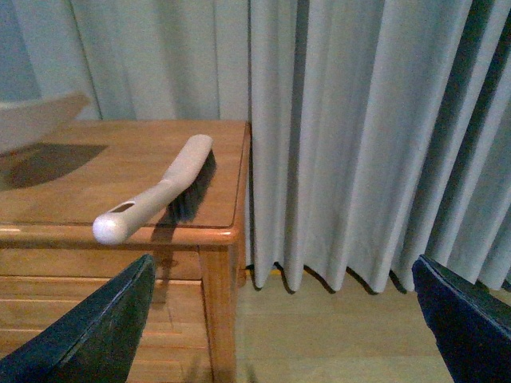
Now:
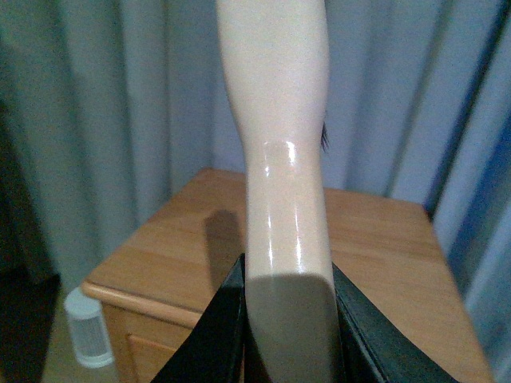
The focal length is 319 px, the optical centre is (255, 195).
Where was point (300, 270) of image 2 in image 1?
moved
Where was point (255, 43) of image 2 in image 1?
out of view
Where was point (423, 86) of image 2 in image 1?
out of view
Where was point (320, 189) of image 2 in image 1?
moved
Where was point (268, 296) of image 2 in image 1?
moved
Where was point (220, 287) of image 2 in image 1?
on the gripper
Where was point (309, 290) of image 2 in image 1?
moved
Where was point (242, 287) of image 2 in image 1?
on the gripper
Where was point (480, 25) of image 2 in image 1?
out of view
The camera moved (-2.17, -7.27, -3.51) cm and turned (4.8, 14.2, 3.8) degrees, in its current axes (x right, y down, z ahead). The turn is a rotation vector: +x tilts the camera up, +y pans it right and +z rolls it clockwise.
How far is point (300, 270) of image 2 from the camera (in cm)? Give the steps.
Match in image 1: it moved, so can't triangulate
Estimated depth ≈ 7.7 cm
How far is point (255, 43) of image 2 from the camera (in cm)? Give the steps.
Match in image 1: out of view, so can't triangulate
Estimated depth ≈ 9.8 cm
